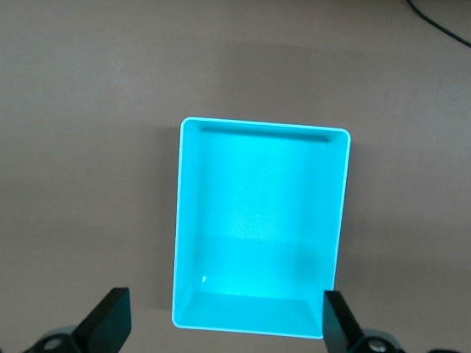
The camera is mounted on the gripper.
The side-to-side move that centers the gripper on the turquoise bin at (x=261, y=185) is 3 cm to the right.
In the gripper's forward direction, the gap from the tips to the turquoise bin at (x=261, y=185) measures 42 cm.
